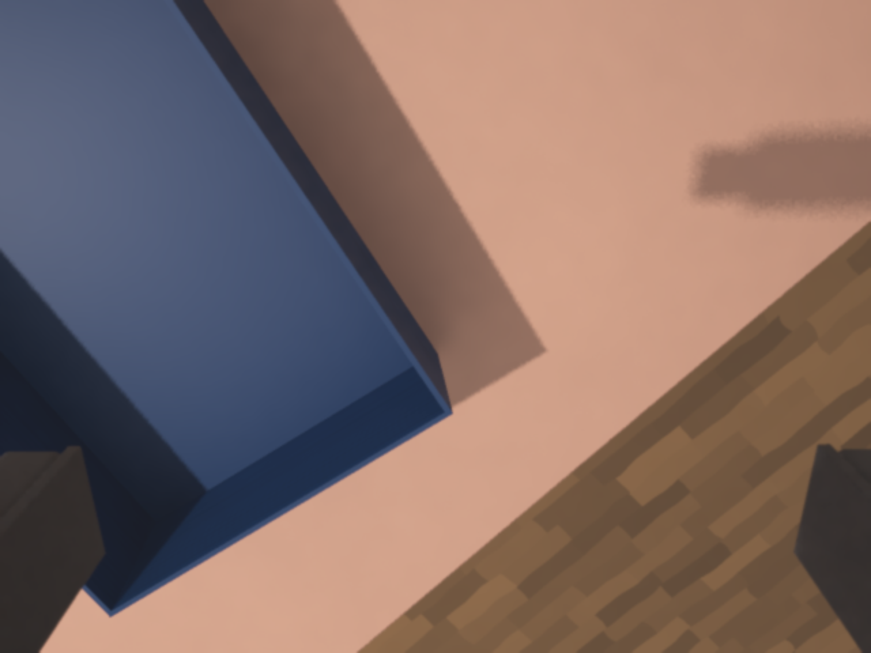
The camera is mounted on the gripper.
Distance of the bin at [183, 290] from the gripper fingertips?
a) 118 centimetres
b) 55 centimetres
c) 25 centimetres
c
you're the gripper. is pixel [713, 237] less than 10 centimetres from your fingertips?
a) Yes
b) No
b
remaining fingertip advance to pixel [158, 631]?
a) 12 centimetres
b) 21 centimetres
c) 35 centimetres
b
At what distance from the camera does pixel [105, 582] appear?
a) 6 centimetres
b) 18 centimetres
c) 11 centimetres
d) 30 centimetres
d
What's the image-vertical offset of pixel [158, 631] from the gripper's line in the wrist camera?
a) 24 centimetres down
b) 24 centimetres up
a
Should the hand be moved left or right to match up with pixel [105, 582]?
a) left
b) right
a
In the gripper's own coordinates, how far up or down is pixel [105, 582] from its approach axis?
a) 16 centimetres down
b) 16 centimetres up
a
